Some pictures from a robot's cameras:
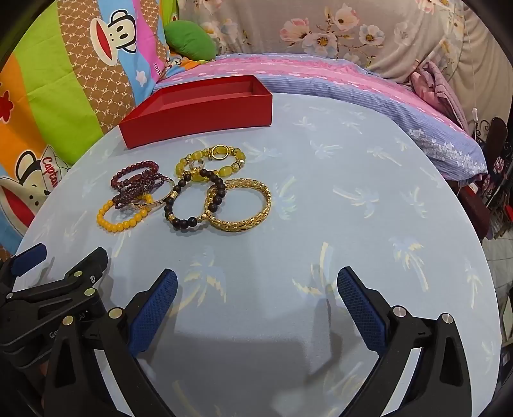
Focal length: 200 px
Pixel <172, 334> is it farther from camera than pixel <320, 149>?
no
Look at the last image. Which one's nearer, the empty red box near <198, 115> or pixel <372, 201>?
pixel <372, 201>
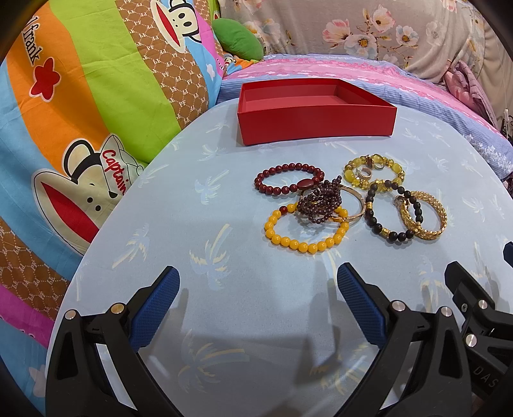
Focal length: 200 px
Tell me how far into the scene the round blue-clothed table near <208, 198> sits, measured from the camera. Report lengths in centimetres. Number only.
19.8
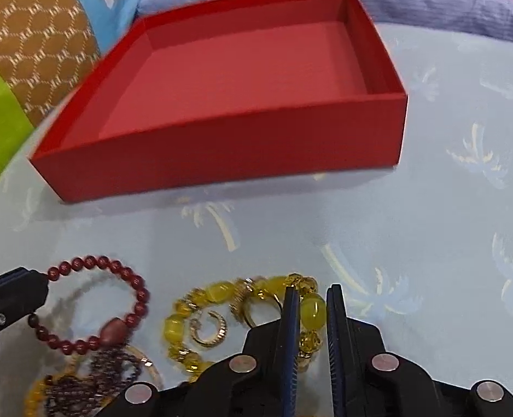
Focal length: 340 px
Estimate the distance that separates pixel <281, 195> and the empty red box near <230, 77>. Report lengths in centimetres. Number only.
15.3
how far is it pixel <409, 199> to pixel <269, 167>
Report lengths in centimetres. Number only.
8.1
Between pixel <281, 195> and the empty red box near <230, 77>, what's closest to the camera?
pixel <281, 195>
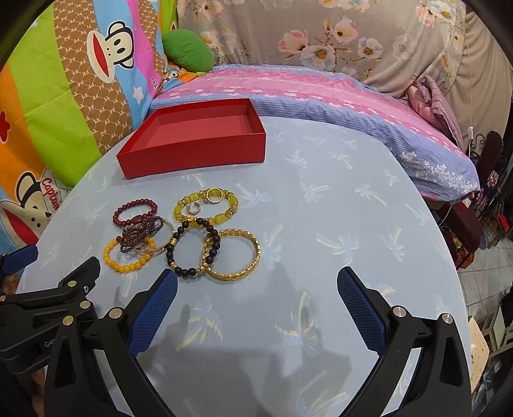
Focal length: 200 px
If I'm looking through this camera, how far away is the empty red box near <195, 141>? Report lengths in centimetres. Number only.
26.1
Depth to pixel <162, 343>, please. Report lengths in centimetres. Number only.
13.3
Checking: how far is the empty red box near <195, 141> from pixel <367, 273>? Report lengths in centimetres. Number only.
27.5
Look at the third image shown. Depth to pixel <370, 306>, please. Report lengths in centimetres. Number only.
14.2
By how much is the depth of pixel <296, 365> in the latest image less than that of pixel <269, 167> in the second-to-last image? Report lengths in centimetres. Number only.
6.8
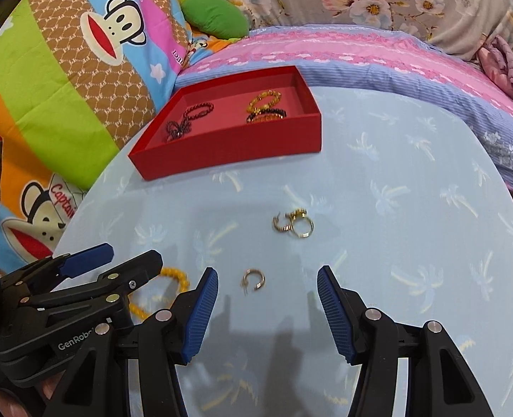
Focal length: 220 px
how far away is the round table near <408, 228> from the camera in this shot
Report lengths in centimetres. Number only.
16.4
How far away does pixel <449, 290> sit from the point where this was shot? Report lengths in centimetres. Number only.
11.9
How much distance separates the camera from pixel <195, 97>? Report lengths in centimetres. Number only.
41.5
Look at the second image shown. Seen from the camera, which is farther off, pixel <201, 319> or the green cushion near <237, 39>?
green cushion near <237, 39>
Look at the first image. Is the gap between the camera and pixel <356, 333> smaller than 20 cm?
yes
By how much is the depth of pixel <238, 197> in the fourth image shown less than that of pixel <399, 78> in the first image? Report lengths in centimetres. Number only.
51.1
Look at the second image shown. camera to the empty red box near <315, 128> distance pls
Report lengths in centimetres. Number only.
24.6
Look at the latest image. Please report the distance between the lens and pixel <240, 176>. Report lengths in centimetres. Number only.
24.6
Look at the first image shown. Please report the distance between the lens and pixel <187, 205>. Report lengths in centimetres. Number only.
17.7
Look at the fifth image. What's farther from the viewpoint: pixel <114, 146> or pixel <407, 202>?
pixel <114, 146>
